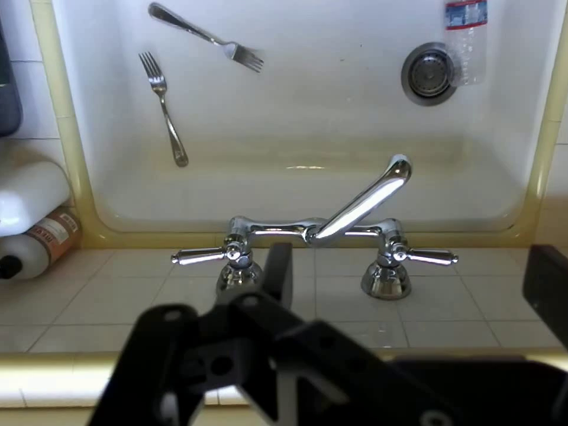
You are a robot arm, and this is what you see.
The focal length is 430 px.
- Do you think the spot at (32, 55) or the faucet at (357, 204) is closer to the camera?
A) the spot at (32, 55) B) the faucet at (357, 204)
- B
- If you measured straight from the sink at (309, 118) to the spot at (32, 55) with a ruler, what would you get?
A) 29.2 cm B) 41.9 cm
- B
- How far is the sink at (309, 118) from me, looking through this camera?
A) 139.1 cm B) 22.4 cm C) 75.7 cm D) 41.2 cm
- C
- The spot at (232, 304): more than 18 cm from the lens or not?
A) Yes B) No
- B
